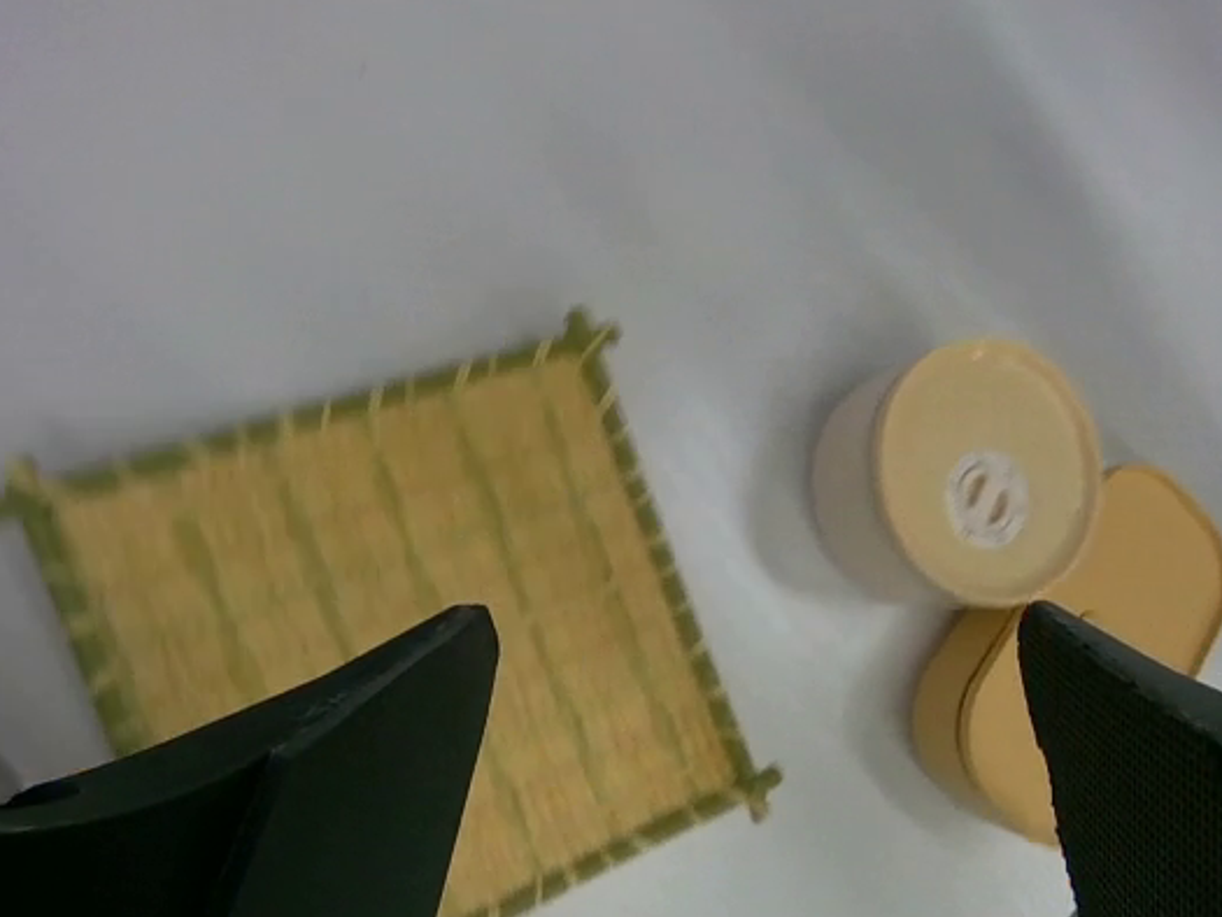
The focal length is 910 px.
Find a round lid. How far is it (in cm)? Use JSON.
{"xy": [988, 443], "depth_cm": 39.0}
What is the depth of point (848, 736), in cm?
42.5
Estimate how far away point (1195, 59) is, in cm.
56.3
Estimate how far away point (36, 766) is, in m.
0.305
